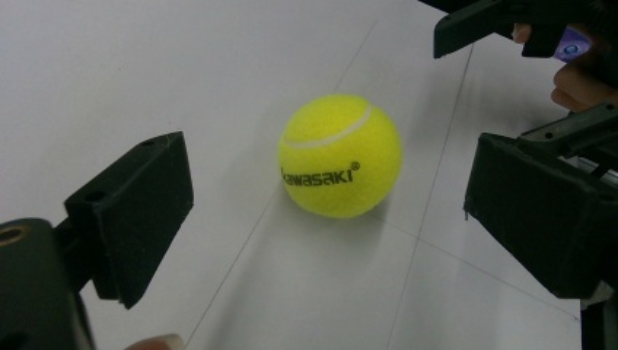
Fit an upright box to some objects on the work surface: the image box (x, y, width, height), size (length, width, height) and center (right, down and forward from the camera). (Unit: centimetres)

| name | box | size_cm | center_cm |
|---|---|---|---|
| yellow tennis ball | [278, 95, 124, 122] | [5.8, 5.1, 6.5] | [1.2, -0.2, 17.2] |

